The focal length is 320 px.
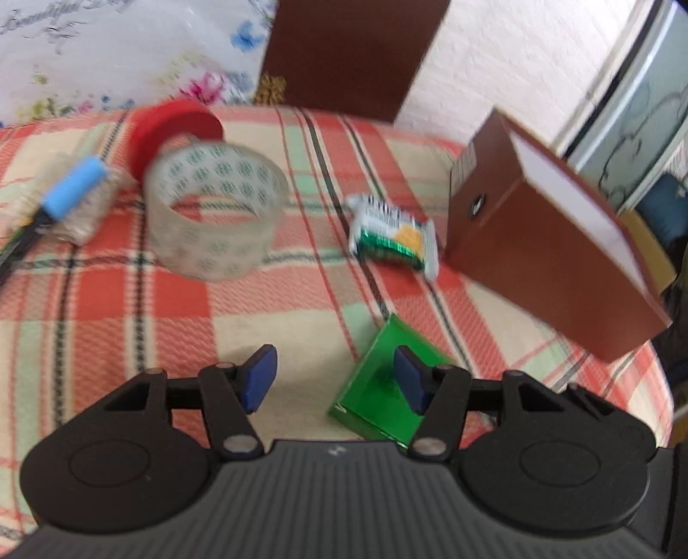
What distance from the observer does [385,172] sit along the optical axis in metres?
0.304

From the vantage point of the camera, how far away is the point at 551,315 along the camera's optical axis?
0.248m

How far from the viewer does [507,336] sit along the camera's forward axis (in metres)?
0.233

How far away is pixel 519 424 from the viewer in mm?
62

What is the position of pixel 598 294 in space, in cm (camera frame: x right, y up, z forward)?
(22.3, -1.5, 20.4)

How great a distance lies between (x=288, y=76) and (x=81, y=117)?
0.231 metres

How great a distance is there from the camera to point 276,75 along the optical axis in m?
0.305

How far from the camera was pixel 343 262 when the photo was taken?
21.9cm

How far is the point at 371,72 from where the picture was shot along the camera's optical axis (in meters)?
0.335

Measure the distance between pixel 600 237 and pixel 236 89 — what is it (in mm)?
502

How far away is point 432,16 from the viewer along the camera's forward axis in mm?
285

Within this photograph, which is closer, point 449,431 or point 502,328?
point 449,431

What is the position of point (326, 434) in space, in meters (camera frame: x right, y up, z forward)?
(-0.004, -0.077, 0.145)

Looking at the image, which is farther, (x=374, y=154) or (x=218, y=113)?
(x=374, y=154)

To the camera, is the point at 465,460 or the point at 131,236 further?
the point at 131,236

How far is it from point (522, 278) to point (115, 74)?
434 mm

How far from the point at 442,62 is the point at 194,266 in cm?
42.9
